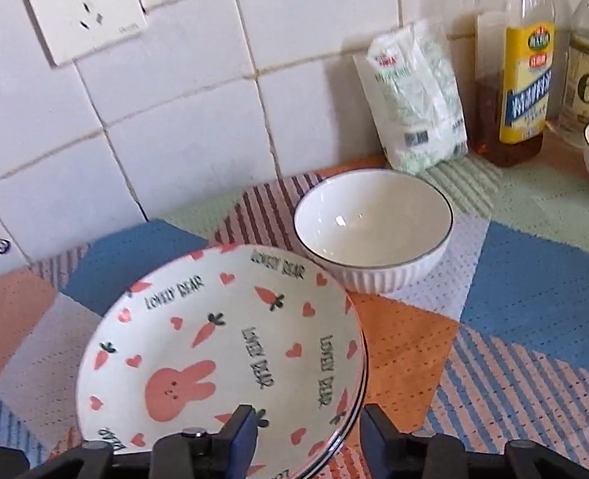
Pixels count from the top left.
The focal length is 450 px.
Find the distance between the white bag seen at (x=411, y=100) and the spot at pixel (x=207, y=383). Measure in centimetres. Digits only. 30.5
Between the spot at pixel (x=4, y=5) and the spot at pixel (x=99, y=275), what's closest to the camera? spot at pixel (x=4, y=5)
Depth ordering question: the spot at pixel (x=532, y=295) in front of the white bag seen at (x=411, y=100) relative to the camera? yes
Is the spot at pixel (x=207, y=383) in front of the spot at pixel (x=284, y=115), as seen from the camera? yes
